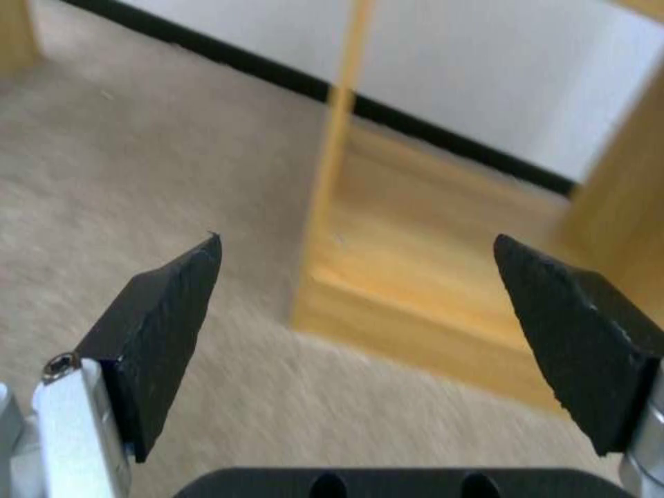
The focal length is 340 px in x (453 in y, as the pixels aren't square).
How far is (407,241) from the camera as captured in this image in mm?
529

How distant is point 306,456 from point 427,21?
80.4cm

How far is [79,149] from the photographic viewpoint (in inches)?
23.59

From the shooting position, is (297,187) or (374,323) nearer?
(374,323)

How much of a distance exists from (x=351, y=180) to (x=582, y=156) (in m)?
0.78

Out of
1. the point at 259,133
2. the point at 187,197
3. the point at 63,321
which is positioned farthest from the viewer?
the point at 259,133

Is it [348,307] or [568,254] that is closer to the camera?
[348,307]

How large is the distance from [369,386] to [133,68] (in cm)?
80.1

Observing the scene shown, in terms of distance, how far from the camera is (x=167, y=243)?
1.732 ft

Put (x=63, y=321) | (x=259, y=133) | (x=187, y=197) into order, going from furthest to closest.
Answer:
(x=259, y=133) → (x=187, y=197) → (x=63, y=321)

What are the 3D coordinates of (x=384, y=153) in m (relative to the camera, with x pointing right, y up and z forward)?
(0.108, 0.149, 0.687)

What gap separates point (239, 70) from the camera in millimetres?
952

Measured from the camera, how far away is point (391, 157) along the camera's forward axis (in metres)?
0.68

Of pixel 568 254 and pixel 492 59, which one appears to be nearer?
pixel 568 254

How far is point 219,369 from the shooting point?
431 millimetres

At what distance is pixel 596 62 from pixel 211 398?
1046 mm

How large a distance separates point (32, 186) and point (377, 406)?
0.59m

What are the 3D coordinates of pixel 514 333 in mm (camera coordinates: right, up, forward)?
(258, -89, 467)

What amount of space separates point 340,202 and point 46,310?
0.41 m

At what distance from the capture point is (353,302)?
451mm

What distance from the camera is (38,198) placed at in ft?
1.67

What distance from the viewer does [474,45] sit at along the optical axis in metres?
0.85

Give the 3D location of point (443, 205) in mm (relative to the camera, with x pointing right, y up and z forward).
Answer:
(207, 61, 625)
